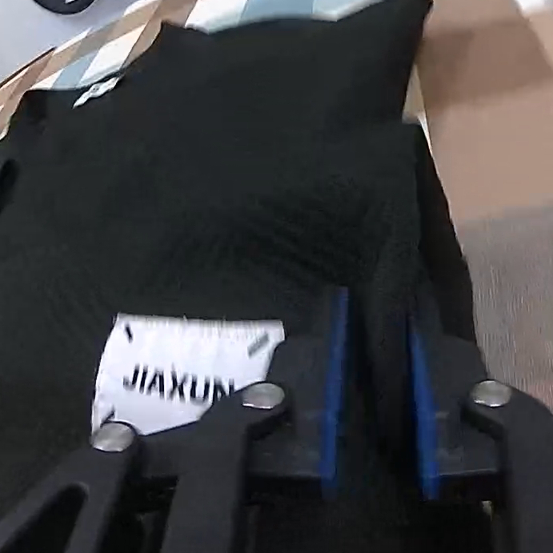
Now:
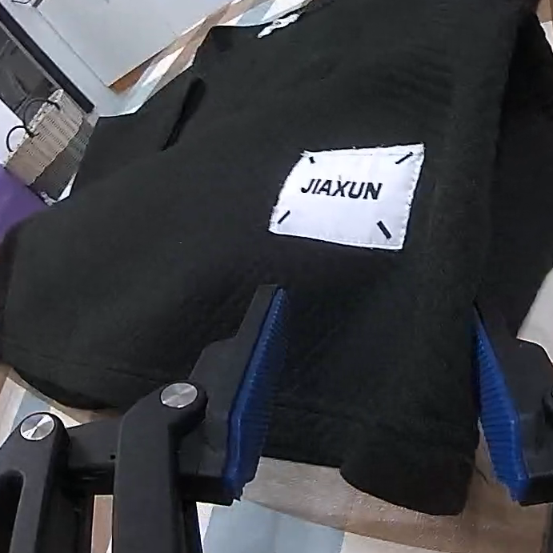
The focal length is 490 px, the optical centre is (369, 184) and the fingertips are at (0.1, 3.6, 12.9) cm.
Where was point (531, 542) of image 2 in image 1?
out of view
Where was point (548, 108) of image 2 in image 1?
[436, 267]
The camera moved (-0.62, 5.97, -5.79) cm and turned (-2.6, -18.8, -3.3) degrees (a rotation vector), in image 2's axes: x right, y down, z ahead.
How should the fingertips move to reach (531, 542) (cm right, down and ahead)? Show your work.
In image 1: out of view, so can't triangulate
Depth: about 11.1 cm
Right of the camera: about 4.8 cm
Down from the camera: about 10.6 cm
Offset = (right, down, depth) - fingertips = (4.8, 10.6, 11.1) - (0.1, 3.6, 12.9) = (4.7, 7.0, -1.8) cm
Between the fingers? no
